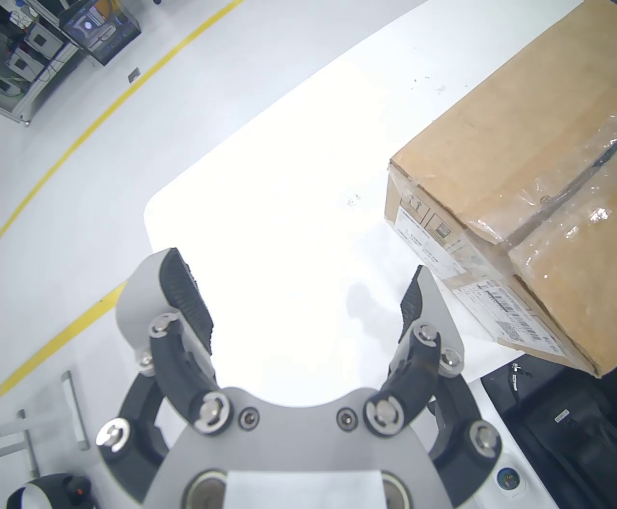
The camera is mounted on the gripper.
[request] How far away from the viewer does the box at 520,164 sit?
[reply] About 18.0 centimetres
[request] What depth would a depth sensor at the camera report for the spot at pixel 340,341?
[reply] About 35.7 centimetres
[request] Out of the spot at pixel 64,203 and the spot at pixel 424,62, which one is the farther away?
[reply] The spot at pixel 64,203
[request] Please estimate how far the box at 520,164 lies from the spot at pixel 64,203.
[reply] About 247.9 centimetres
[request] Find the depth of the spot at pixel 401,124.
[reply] About 38.7 centimetres
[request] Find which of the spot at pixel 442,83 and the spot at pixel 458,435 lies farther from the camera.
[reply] The spot at pixel 442,83
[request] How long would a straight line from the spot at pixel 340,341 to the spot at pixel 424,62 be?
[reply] About 51.1 centimetres
